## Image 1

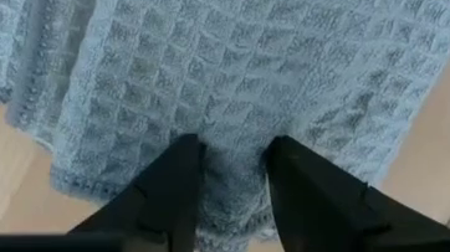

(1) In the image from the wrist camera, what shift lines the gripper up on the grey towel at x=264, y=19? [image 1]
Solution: 0.2 inches to the right / 1.5 inches up
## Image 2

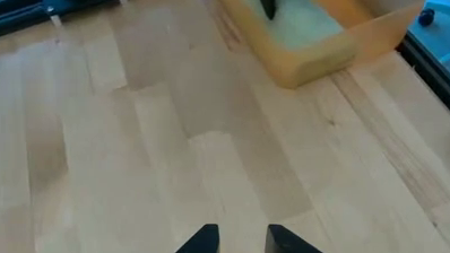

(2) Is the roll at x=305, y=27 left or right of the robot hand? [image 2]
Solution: Right
